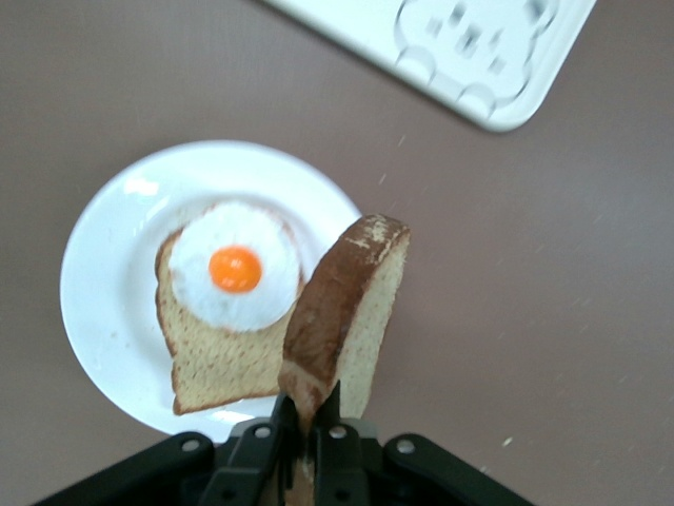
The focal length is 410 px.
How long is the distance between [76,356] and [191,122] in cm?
20.5

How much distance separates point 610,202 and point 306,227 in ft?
0.885

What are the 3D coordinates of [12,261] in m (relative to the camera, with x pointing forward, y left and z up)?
(0.298, 0.242, -0.005)

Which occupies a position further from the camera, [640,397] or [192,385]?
[640,397]

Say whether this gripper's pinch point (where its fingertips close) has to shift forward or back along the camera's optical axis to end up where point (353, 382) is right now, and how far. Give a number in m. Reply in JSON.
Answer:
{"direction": "forward", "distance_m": 0.019}

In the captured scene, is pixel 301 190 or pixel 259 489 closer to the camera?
pixel 259 489

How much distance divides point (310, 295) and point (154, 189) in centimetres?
20.6

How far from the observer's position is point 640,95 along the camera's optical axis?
1.115ft

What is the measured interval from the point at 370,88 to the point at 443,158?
8.0 centimetres

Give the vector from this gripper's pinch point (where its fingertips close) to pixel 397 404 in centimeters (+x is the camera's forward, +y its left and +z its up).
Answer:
(20.6, -6.3, -7.6)

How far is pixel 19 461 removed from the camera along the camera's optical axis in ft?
1.084

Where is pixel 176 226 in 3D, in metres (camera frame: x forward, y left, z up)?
(0.297, 0.119, 0.021)

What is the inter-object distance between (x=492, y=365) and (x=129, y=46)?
0.390m

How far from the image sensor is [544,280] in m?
0.364

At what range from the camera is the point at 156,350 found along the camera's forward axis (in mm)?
314

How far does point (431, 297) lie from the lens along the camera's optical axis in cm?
35.2

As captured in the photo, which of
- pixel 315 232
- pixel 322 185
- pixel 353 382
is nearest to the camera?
pixel 353 382

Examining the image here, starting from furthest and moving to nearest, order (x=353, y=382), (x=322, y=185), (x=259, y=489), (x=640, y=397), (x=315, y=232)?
(x=640, y=397) → (x=315, y=232) → (x=322, y=185) → (x=353, y=382) → (x=259, y=489)

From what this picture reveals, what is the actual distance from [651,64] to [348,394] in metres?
0.370

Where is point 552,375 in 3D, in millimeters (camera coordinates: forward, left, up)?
(388, -204, -116)

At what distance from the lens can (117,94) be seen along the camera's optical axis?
0.285 meters

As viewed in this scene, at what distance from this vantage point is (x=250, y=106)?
11.76 inches

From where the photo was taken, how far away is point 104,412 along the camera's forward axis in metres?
0.332

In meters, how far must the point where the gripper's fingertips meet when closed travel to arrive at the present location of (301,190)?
0.166

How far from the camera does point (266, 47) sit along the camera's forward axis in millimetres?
292

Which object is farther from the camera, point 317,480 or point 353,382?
point 353,382

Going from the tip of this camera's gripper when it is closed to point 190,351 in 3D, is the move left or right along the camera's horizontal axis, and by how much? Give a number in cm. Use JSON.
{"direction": "left", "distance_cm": 10.1}
